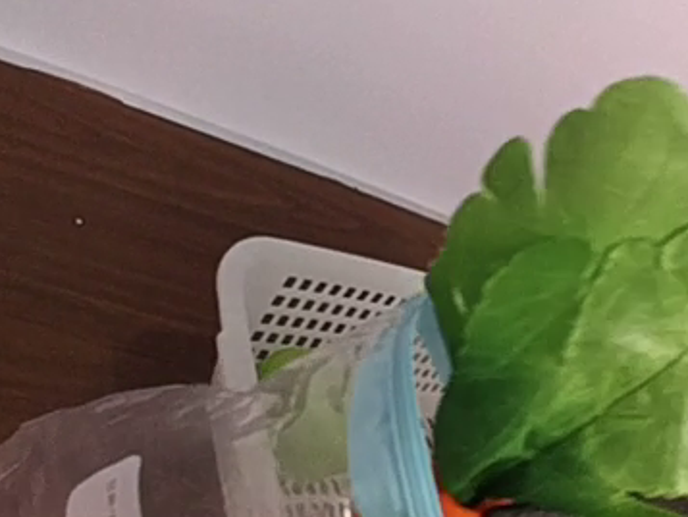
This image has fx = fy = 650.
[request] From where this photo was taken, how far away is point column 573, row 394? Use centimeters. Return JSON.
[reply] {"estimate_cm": 11.7}
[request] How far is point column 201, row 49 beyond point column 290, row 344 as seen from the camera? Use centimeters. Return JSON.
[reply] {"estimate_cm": 12.6}
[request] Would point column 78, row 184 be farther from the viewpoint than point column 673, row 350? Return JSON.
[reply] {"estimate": true}
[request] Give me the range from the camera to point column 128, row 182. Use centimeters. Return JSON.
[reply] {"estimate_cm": 45.0}
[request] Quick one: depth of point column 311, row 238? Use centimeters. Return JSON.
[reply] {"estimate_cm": 53.7}
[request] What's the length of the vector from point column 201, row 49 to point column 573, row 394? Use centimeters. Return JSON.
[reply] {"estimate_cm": 46.8}
